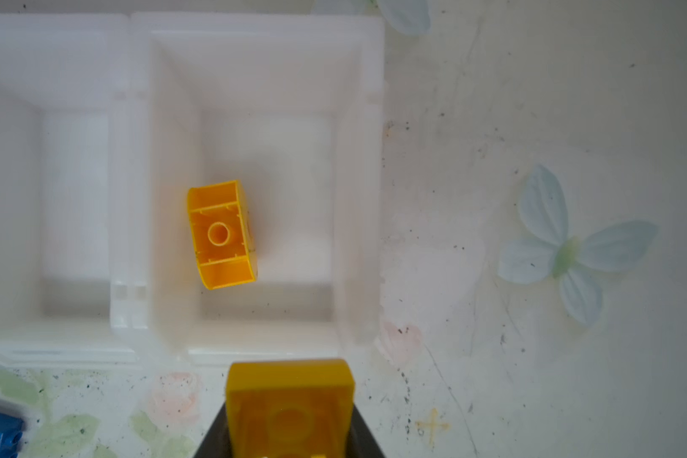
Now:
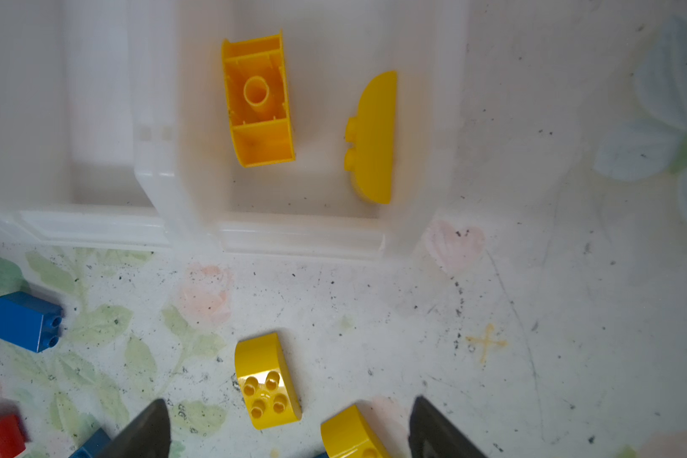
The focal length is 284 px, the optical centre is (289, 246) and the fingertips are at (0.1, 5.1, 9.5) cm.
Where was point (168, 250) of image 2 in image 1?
[139, 366]
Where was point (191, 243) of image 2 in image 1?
[162, 365]
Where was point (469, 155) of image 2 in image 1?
[402, 266]
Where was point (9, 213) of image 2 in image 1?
out of view
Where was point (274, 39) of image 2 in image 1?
[232, 186]
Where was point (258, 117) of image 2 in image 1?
[221, 254]
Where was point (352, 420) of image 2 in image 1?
out of view
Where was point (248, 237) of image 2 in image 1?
[214, 356]
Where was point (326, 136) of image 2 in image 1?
[283, 251]
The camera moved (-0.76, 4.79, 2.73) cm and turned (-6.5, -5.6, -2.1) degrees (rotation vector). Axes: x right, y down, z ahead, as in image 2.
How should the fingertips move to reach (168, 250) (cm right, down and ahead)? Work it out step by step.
Same point in image 1: (139, 366)
Lens distortion: small, but non-square pixels can throw off triangulation
Estimated depth ~ 21.6 cm
Right of the camera = (x - centre x) * depth / focal length = (168 - 289) * 21.6 / 284 = -9.2 cm
Down from the camera = (y - centre y) * depth / focal length = (250 - 246) * 21.6 / 284 = 0.3 cm
Offset = (right, down, depth) - fingertips = (-9.2, 0.3, 21.6) - (0.1, 5.1, 9.5) = (-9.3, -4.8, 12.1) cm
Between the fingers? no
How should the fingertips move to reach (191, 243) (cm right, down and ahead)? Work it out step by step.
Same point in image 1: (162, 365)
Lens distortion: small, but non-square pixels can throw off triangulation
Estimated depth ~ 17.3 cm
Right of the camera = (x - centre x) * depth / focal length = (191 - 289) * 17.3 / 284 = -6.0 cm
Down from the camera = (y - centre y) * depth / focal length = (243 - 246) * 17.3 / 284 = -0.2 cm
Offset = (right, down, depth) - fingertips = (-6.0, -0.2, 17.3) - (0.1, 5.1, 9.5) = (-6.1, -5.3, 7.8) cm
Between the fingers? no
